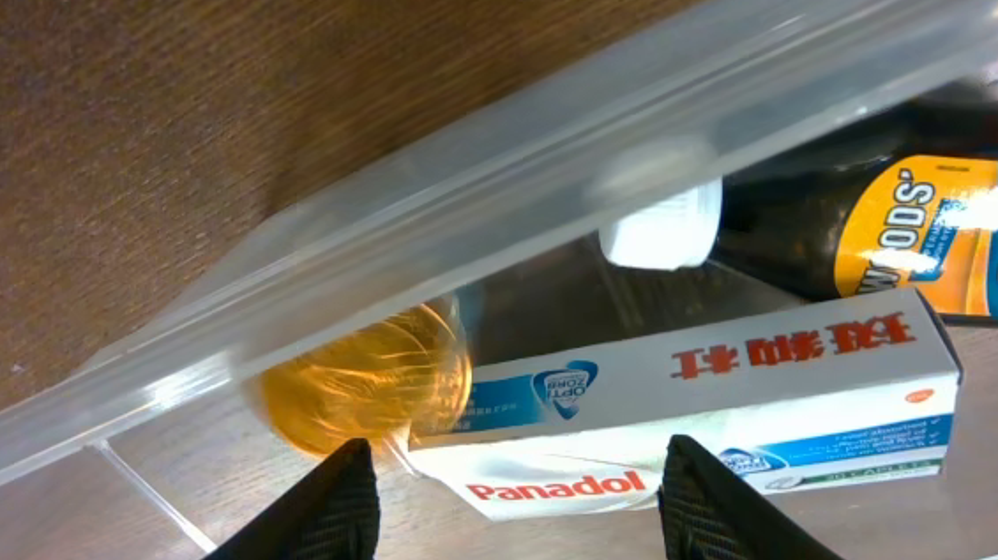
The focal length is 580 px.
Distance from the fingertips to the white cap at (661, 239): 5.9 centimetres.
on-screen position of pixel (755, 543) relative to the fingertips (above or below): Below.
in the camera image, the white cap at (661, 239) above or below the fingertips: Above.
